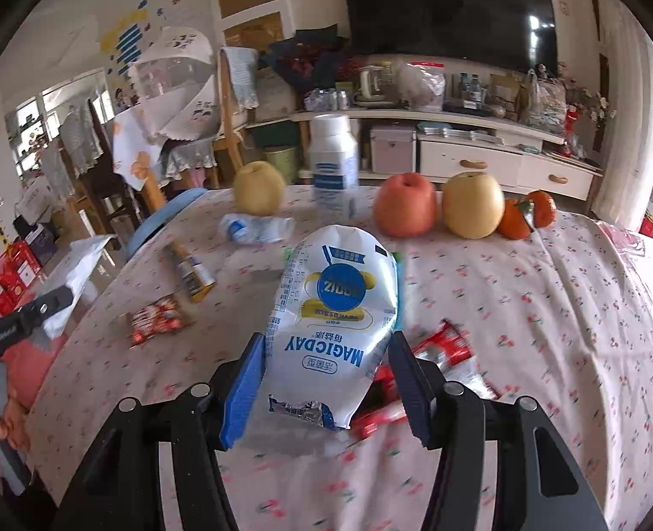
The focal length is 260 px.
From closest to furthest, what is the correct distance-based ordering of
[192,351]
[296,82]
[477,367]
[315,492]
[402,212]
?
[315,492] → [477,367] → [192,351] → [402,212] → [296,82]

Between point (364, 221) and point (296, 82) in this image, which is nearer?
point (364, 221)

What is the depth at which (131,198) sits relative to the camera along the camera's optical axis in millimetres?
1140

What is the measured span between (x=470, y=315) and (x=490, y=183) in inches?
5.97

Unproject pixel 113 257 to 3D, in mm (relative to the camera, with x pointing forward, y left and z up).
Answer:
(1304, 1381, 61)

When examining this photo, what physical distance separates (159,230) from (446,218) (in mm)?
461

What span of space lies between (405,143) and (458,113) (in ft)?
1.09

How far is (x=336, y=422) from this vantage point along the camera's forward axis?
98 millimetres

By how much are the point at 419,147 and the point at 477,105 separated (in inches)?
16.25

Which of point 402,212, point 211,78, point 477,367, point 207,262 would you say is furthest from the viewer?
point 211,78

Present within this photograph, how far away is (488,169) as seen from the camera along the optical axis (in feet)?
3.56

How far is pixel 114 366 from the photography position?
196 millimetres

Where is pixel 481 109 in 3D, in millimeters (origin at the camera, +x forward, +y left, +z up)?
(991, -776, 791)

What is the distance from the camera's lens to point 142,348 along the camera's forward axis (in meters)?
0.21

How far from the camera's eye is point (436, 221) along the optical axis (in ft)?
1.04

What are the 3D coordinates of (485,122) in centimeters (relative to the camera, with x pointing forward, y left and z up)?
(96.7, -75.8, 69.3)

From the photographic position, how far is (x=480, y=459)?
0.135ft

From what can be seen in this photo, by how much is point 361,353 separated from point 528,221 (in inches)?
11.43

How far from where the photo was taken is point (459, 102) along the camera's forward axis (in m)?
1.02

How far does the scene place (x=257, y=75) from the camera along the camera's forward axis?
1.21m

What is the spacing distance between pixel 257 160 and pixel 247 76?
0.55 meters

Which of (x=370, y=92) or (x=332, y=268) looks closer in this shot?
(x=332, y=268)

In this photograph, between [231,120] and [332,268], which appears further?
[231,120]
